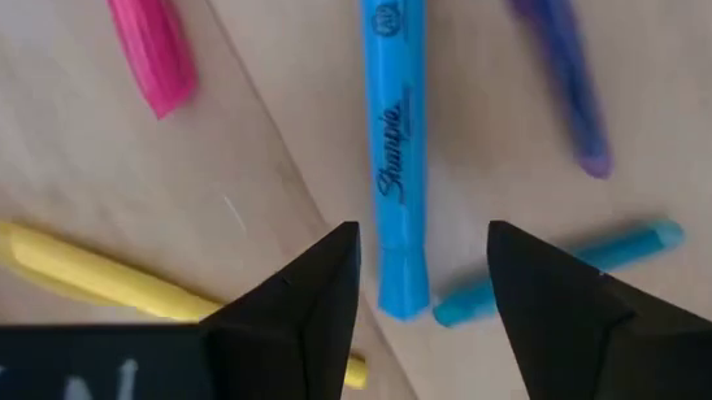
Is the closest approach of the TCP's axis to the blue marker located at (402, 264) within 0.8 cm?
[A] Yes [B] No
B
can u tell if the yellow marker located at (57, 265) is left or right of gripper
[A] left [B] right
A
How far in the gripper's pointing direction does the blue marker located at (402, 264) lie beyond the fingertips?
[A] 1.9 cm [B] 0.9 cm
A
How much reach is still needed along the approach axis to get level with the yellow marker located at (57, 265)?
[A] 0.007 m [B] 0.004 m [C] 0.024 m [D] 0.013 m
C
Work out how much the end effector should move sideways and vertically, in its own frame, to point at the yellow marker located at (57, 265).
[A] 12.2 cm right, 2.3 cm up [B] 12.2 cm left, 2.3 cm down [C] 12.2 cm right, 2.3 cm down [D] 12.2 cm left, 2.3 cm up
B
